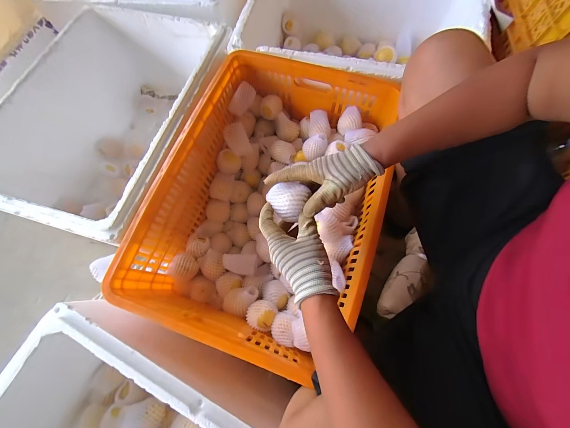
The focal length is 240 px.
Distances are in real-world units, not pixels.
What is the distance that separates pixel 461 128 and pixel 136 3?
33.59 inches

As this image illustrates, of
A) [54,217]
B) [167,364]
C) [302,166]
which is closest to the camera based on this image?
[302,166]

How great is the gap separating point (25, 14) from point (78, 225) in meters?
0.883

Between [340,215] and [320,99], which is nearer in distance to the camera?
[340,215]

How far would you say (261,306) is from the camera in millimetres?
498

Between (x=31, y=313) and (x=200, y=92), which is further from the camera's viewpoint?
(x=31, y=313)

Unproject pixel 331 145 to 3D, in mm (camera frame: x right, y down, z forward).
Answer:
(109, -160, 569)

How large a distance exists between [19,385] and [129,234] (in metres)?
0.571

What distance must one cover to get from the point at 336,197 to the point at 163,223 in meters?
0.374

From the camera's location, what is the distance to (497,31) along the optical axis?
60.8 centimetres

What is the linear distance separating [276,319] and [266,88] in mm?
560

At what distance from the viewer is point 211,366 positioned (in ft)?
1.484

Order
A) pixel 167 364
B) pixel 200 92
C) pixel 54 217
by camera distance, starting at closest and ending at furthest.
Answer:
1. pixel 167 364
2. pixel 54 217
3. pixel 200 92

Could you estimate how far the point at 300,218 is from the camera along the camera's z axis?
34.2 cm

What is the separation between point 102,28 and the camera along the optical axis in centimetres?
69.9

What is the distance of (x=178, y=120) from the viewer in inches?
20.05

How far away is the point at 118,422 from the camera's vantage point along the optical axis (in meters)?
0.501

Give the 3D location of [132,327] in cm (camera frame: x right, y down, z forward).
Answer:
(-27.9, 20.8, 44.4)

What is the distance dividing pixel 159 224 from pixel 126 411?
40.8 centimetres

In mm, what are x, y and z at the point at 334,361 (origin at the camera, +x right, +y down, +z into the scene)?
(51, 152, 250)

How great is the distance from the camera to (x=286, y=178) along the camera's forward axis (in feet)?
1.220

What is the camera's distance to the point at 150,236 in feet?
1.578

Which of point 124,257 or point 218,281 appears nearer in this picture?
point 124,257
